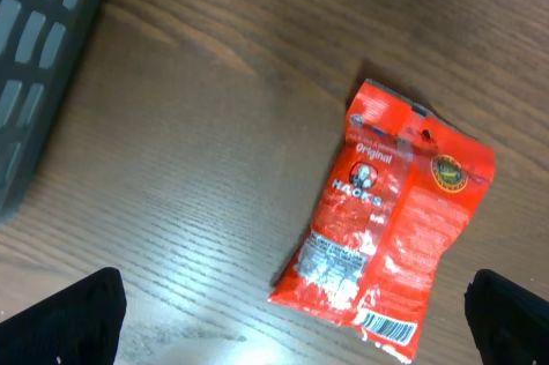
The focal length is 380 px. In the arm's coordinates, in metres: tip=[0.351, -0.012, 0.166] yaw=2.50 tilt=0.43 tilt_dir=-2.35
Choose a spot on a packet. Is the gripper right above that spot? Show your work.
Packet: pixel (412, 172)
Spot straight below the gripper: (275, 195)
Gap right in the picture ≈ 0.089 m
Gap up in the picture ≈ 0.020 m
Picture right, in the arm's axes = (cos(yaw), sin(yaw)) = (cos(2.50), sin(2.50)) = (-0.801, 0.598)
Picture up, in the arm's axes = (-sin(yaw), cos(yaw)) = (-0.598, -0.801)
Move = gap right × picture right + gap up × picture up = 0.089 × (-0.801, 0.598) + 0.020 × (-0.598, -0.801) = (-0.083, 0.037) m
New position = tip + move = (0.351, -0.012) + (-0.083, 0.037) = (0.268, 0.025) m
Distance to move = √((-0.083)² + 0.037²) = 0.091 m
Lined up (within 0.02 m)? 0.091 ≥ 0.02, so no
